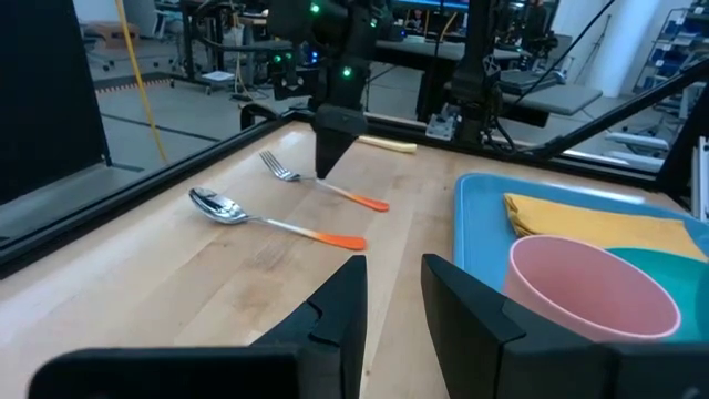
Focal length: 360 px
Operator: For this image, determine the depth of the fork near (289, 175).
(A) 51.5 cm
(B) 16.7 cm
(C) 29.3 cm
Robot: A
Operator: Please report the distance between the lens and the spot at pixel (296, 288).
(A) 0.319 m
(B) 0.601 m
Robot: A
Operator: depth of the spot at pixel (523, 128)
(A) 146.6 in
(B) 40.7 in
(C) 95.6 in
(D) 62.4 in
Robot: B
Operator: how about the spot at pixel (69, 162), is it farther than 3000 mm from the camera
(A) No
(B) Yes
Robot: A
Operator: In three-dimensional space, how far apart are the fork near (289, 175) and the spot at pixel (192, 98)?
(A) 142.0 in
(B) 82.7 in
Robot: A
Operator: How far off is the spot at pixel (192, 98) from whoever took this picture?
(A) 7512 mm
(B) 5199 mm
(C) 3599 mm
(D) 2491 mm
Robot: C
